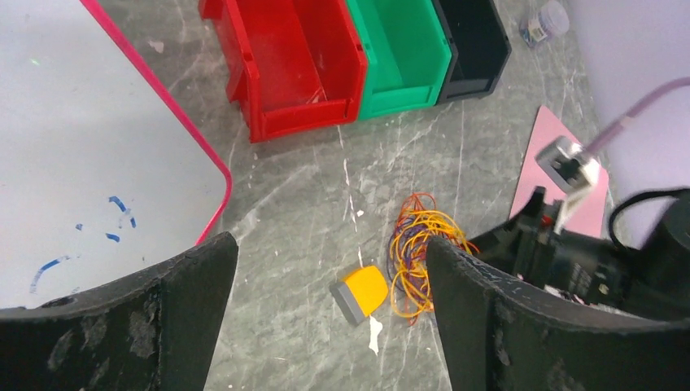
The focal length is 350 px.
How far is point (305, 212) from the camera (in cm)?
36.6
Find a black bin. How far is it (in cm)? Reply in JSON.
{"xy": [468, 16], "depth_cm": 48.9}
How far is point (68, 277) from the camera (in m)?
0.188
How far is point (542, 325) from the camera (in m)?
0.061
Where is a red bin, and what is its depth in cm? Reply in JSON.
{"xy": [295, 57], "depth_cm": 39.5}
